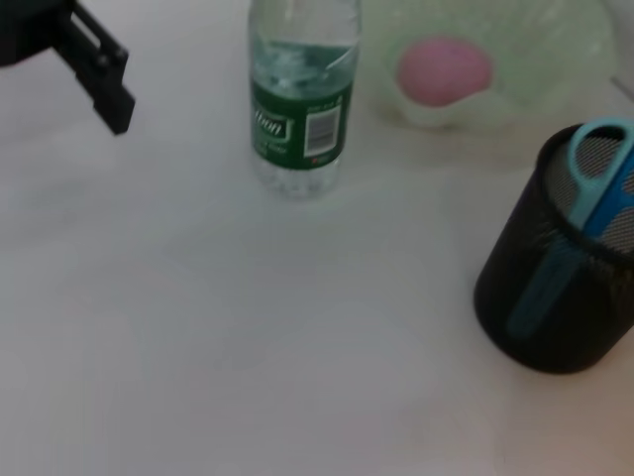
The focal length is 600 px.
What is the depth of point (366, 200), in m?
0.399
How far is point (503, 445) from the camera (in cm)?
30.5
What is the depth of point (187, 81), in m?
0.459
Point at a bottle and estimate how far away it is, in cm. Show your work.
Pixel: (300, 98)
Edges: (251, 99), (351, 99)
Apparent span = 351 − 251 = 100 px
True span ≈ 5.9 cm
Depth = focal length × true span ÷ apparent span = 600 × 5.9 ÷ 100 = 35.4 cm
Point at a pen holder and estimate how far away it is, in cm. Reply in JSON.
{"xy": [559, 289], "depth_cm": 28.4}
